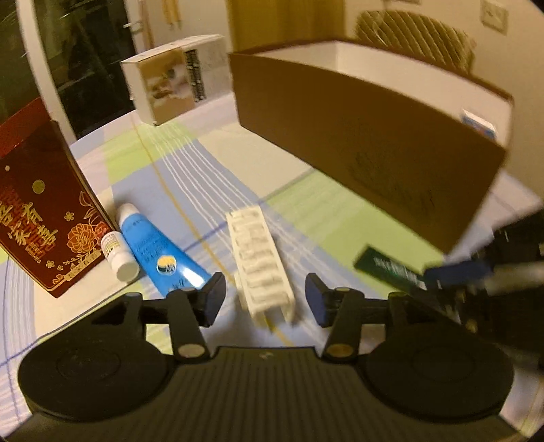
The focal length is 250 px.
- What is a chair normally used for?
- It is used for sitting on.
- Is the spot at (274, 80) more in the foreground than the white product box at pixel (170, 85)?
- yep
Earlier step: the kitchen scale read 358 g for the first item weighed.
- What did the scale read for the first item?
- 358 g
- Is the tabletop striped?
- Yes, it has coloured stripes.
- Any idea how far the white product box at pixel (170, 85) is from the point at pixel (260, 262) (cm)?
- approx. 40.0 cm
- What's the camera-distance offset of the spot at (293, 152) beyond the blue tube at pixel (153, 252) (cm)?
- approx. 10.8 cm
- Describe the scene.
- A black gripper reaches over a table with pastel stripes, with a pale patterned object between its fingers. A blue tube and a dark red box with gold decoration are on the left, and a large open brown box with a white interior is at the upper right. Chairs are visible in the background.
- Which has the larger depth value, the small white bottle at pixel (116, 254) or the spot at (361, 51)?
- the spot at (361, 51)
